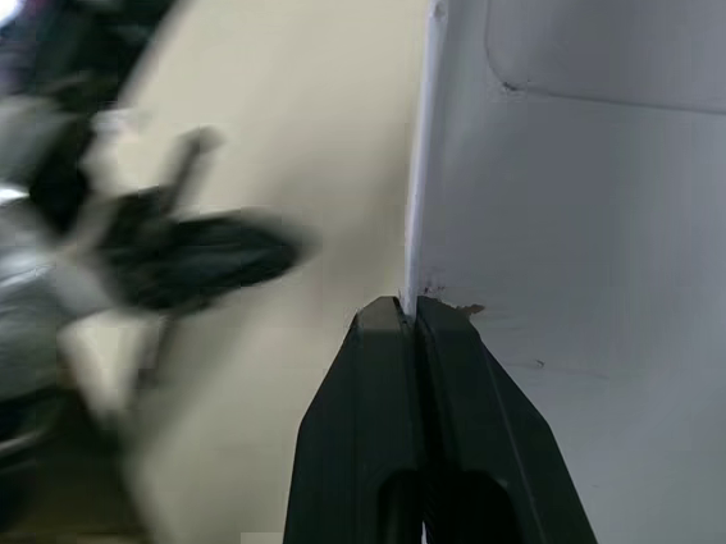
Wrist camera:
For this image, is the camera closer to the surface at x=461, y=324 or not, when compared with the surface at x=530, y=87? yes
Judging from the image, how far is the surface at x=41, y=131 from the surface at x=375, y=334? Answer in a sentence. I get 17.3 centimeters.
What depth would a depth sensor at the camera report for the surface at x=222, y=241? Answer in a sentence. It's 21.2 centimeters away.
How far back from the lens is the surface at x=375, y=334? Tell me briefly. Around 7.9 centimeters.
Depth estimate for the surface at x=41, y=131, please. Answer in a sentence. I'd say 18.5 centimeters.
Give me the difference in range between the surface at x=185, y=245 and the surface at x=0, y=174, the first being farther. Tell me briefly. Looks like 4.3 centimeters.
Between the surface at x=461, y=324 and the surface at x=530, y=87, how far is it? Tell me briefly. roughly 7.4 centimeters
